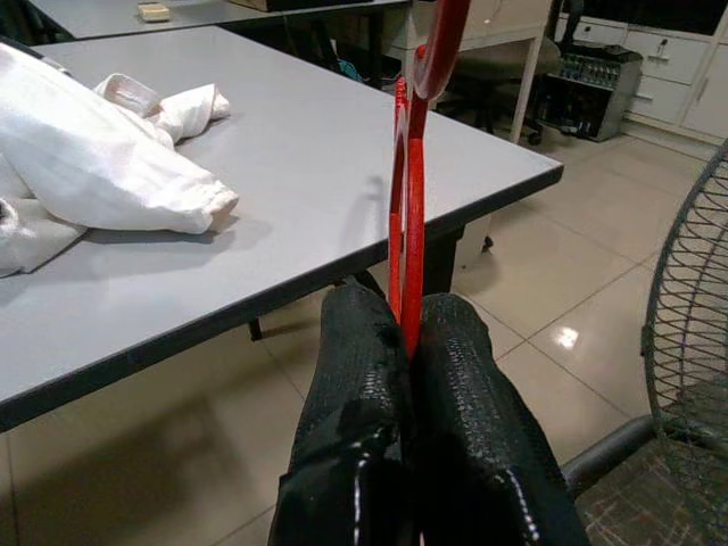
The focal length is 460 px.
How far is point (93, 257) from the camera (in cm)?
26.1
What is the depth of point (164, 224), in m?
0.27
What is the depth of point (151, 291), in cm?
24.0
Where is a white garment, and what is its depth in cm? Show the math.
Position in the image: (87, 158)
Endpoints: (65, 220), (123, 113)
Apparent span = √((123 - 65)² + (220 - 113)²) = 122 px
Actual span ≈ 7.2 cm
Depth = focal length × actual span / apparent span = 460 × 7.2 / 122 = 27.1 cm
